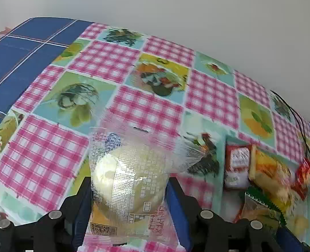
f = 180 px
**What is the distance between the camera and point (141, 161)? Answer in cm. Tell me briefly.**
In this image, the depth of point (141, 161) is roughly 9.8 centimetres.

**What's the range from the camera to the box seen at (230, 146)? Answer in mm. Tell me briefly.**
From where the picture was taken, the box seen at (230, 146) is about 277 millimetres away.

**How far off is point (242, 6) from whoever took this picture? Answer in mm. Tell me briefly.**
The estimated depth of point (242, 6) from the camera is 324 millimetres.

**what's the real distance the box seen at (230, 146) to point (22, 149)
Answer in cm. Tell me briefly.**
The straight-line distance between the box seen at (230, 146) and point (22, 149) is 33.2 centimetres.

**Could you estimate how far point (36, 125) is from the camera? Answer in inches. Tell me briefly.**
Along the camera's viewing axis, point (36, 125) is 9.2 inches out.

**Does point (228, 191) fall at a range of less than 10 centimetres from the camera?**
Nope

